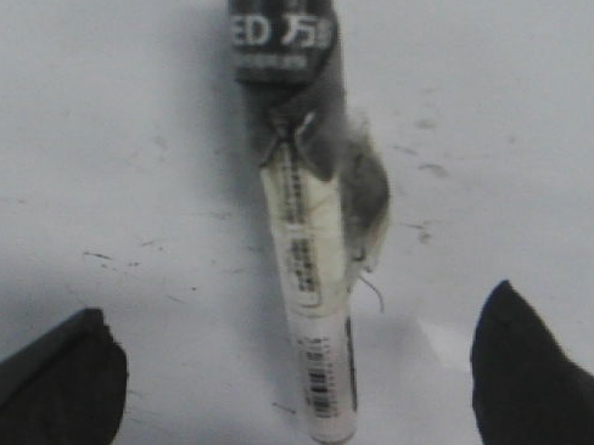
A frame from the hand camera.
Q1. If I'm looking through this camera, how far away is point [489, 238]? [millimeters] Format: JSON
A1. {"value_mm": 149}

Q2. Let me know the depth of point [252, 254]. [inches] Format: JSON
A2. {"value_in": 6.2}

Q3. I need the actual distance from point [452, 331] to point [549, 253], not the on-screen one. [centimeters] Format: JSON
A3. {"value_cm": 3.2}

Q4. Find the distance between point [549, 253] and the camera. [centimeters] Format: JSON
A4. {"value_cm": 14.9}

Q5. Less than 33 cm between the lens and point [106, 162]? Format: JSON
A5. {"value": true}

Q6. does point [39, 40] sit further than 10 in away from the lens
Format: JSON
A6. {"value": false}

